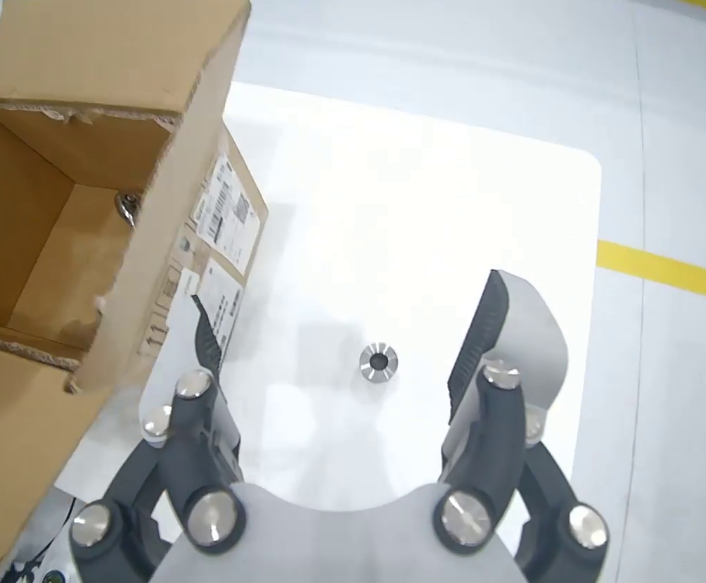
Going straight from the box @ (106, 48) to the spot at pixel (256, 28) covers 1.450 meters.
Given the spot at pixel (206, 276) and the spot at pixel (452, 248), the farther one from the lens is the spot at pixel (452, 248).
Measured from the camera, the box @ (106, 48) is 0.306 meters away.
